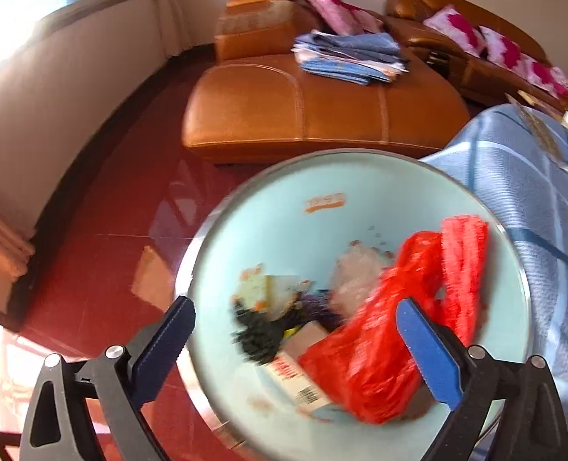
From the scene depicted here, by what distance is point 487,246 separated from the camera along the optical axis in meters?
0.14

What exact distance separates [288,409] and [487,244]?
19.8 centimetres

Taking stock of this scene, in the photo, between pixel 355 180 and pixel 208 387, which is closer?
pixel 208 387

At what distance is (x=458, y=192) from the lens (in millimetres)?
160

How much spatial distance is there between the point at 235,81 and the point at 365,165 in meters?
0.73

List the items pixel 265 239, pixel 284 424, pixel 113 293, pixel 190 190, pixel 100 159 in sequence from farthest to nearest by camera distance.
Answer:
pixel 100 159
pixel 190 190
pixel 113 293
pixel 265 239
pixel 284 424

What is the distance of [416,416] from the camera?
5.13 inches

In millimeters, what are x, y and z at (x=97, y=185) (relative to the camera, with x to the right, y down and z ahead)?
(-981, -231, 1065)

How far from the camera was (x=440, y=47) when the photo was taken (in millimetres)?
1112

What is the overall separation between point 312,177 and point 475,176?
6.02 inches

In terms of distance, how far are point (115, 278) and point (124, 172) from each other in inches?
23.75

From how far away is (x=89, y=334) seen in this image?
0.65 meters

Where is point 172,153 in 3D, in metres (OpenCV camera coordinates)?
(-0.554, -0.380, 1.146)

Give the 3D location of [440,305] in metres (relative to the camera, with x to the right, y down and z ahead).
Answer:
(0.117, 0.057, 0.161)

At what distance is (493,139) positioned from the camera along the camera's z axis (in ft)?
0.60

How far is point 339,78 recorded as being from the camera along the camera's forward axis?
0.70m

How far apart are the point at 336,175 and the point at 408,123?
626 mm

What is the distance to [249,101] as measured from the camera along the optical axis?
699 millimetres

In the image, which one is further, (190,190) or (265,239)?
(190,190)

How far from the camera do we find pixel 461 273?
147 mm

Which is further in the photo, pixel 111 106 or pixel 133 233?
pixel 111 106

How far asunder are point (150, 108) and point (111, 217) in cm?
98.9

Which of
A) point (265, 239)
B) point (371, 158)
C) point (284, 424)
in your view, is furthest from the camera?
point (265, 239)
